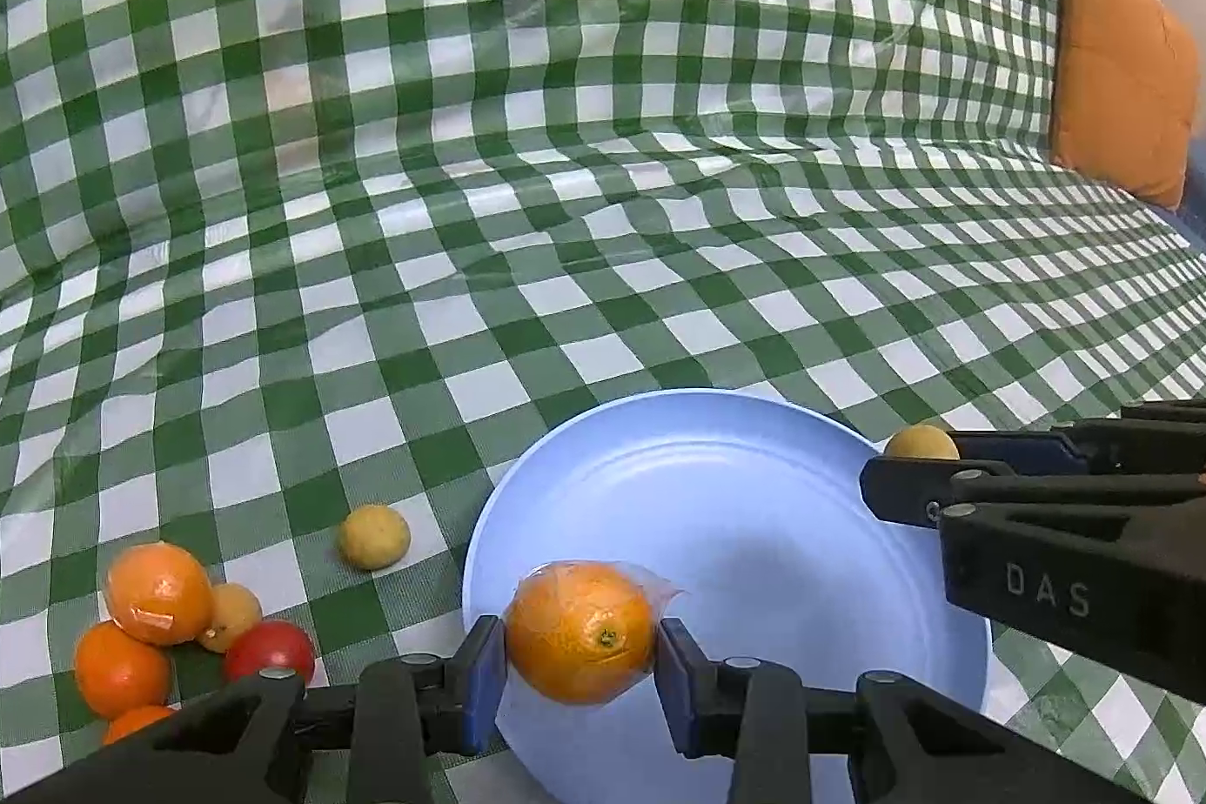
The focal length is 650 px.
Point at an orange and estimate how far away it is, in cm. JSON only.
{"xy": [579, 626], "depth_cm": 14.1}
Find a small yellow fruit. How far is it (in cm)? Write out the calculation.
Position in the image: (371, 540)
Edge pixels: (374, 505), (374, 570)
Size in pixels = 570 - 505 = 65 px
True size ≈ 2.6 cm
Depth = focal length * true size / size in pixels = 650 * 2.6 / 65 = 26.0 cm
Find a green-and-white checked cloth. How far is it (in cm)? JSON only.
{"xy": [289, 206], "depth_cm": 41.1}
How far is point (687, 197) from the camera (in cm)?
44.4
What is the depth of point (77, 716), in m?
0.185
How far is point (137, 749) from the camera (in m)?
0.061
